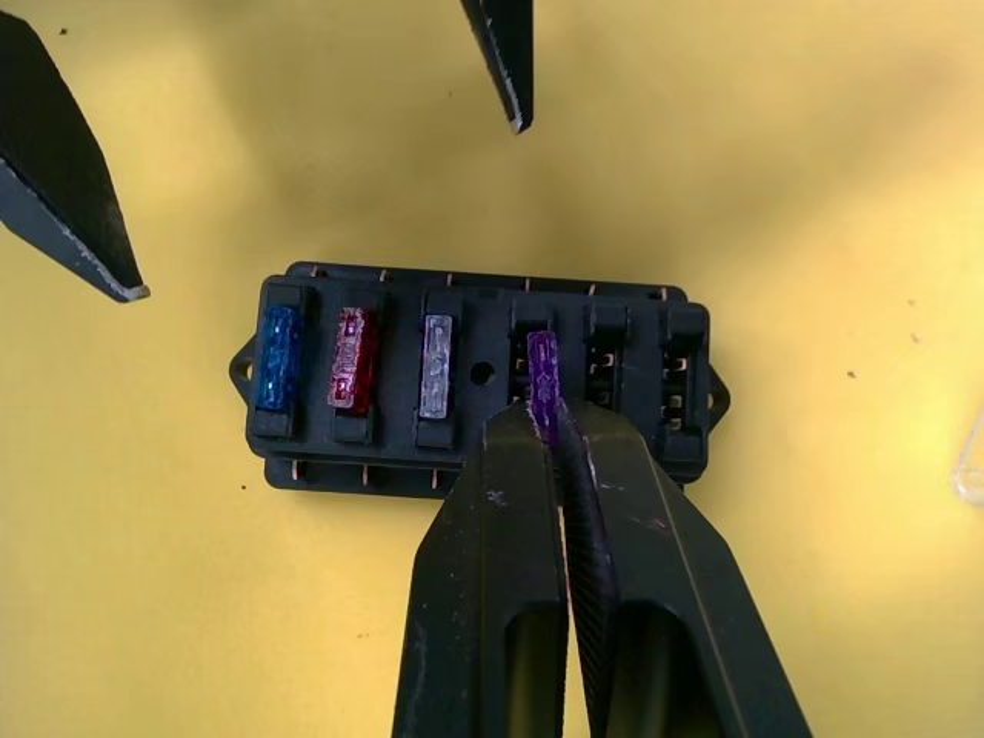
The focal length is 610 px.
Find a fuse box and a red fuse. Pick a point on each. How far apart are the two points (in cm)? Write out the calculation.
Fuse box: at (371, 375), depth ≈ 12.2 cm
Red fuse: at (357, 345), depth ≈ 11.9 cm
Difference across the image ≈ 0.6 cm
Depth difference = 12.2 - 11.9 = 0.3 cm
Total distance = √(difference across the image² + depth difference²) = √(0.6² + 0.3²) = 0.7 cm
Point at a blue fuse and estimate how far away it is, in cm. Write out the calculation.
Pixel: (279, 369)
Opposite edges: (274, 411), (282, 305)
Size in the image = √((282 - 274)² + (411 - 305)²) = 106 px
Physical size ≈ 2.1 cm
Distance from the camera = focal length · physical size / size in the image = 610 · 2.1 / 106 = 12.1 cm
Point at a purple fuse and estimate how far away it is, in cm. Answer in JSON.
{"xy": [541, 345], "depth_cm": 11.4}
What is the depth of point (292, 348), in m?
0.120
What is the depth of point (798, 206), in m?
0.152
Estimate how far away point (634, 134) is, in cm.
15.6
